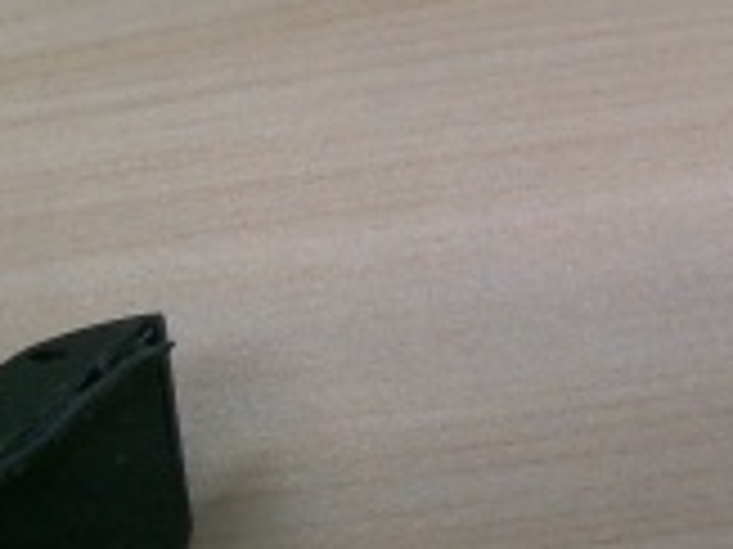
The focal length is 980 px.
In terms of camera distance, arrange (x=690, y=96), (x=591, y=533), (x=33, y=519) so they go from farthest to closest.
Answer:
1. (x=690, y=96)
2. (x=591, y=533)
3. (x=33, y=519)

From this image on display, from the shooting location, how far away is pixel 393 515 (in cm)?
10.0

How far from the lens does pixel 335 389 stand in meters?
0.108

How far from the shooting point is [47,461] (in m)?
0.072

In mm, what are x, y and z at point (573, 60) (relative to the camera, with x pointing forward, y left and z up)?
(122, -26, 27)

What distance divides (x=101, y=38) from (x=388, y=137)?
0.042 metres

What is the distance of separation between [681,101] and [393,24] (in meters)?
0.039

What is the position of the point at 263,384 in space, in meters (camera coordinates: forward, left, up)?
(0.110, 0.011, -0.012)

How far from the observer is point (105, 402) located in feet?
0.257

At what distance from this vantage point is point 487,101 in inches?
4.79

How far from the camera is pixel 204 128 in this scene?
0.128 meters

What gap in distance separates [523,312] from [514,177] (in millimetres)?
18

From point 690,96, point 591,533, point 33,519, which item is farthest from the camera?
point 690,96

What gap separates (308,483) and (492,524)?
0.065ft

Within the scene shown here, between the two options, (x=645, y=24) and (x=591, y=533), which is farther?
(x=645, y=24)

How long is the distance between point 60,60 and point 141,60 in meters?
0.011

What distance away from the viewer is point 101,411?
0.256 ft

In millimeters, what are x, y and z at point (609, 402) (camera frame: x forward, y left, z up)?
(101, -26, -14)

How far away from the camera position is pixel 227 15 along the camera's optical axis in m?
0.136

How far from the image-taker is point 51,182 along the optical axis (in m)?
0.128

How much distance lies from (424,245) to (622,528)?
3.9 cm

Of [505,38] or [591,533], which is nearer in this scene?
[591,533]

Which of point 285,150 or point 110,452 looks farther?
point 285,150
